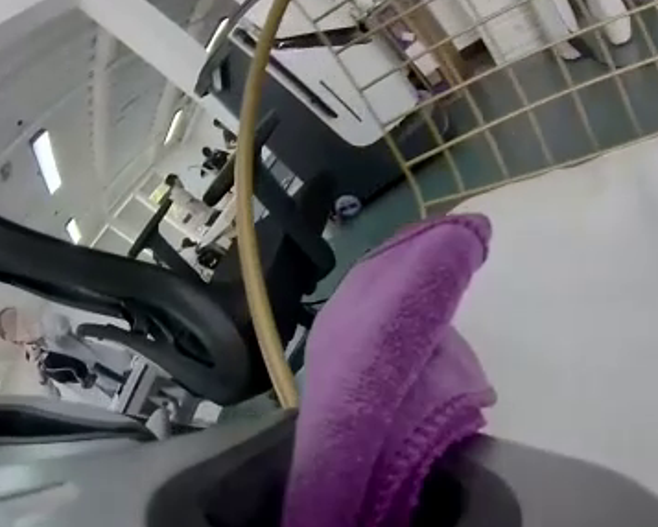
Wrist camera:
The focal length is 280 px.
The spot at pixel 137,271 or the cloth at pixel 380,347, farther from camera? spot at pixel 137,271
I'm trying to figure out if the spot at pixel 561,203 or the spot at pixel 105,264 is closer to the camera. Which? spot at pixel 561,203
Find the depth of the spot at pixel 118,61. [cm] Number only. 215.5
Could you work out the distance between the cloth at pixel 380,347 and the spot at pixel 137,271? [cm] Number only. 40.5
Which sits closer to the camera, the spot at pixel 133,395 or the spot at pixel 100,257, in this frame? spot at pixel 100,257
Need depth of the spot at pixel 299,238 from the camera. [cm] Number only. 49.7
